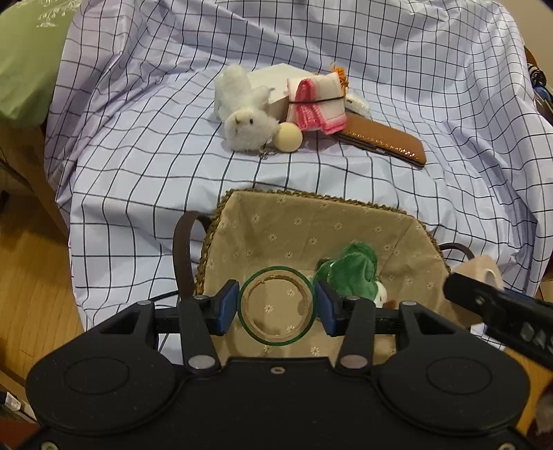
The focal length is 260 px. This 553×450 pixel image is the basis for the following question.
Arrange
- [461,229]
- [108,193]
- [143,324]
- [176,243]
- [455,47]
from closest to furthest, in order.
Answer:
[143,324]
[176,243]
[108,193]
[461,229]
[455,47]

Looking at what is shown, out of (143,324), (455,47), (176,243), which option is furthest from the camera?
(455,47)

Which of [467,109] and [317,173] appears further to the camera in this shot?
[467,109]

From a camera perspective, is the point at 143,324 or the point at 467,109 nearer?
the point at 143,324

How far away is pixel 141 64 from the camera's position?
1.176 ft

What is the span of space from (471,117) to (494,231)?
0.904 feet

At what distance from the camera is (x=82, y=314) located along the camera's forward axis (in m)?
0.24

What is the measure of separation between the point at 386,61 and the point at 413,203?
393 millimetres

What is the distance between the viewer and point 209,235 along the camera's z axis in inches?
8.37

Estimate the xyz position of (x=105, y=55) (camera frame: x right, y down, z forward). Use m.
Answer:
(-0.281, -0.277, 0.276)

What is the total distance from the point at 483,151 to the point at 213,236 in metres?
0.49

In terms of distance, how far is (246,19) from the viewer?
1.364ft

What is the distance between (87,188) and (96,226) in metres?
0.05

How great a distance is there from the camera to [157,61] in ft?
1.31

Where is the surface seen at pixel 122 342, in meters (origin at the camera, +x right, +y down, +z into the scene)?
(-0.046, 0.034, 0.060)

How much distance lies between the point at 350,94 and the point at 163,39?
417 millimetres

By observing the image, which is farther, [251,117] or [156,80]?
[156,80]

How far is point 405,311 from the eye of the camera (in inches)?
3.33

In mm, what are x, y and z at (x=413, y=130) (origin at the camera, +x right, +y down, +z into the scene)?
(263, -186, 430)

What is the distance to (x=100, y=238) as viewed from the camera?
0.26 metres

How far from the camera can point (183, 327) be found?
0.08m

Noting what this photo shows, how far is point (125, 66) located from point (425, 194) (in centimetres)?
54.3

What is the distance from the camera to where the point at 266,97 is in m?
0.28
